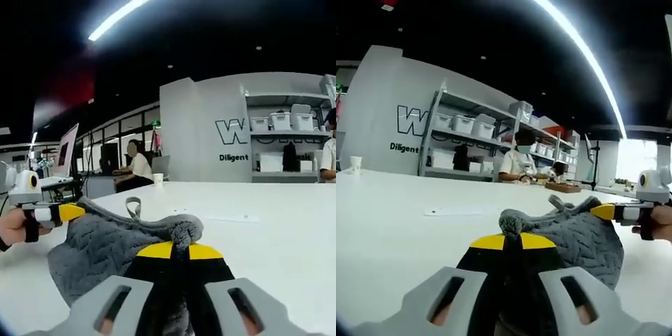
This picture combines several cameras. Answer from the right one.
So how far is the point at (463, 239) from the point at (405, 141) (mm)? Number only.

2419

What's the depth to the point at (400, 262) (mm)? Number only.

138

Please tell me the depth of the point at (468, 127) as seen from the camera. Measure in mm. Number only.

2087

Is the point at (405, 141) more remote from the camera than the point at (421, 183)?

Yep.

